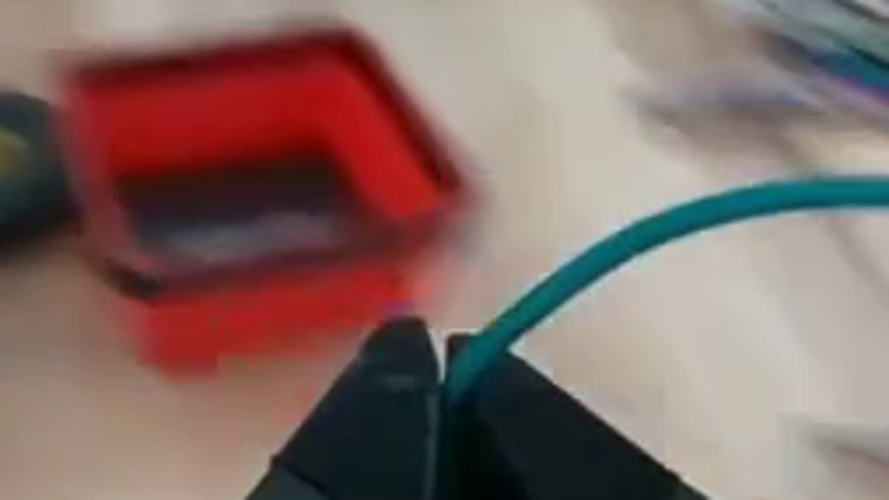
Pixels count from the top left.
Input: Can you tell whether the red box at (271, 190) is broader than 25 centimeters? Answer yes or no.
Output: no
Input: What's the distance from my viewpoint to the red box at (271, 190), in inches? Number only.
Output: 16.1
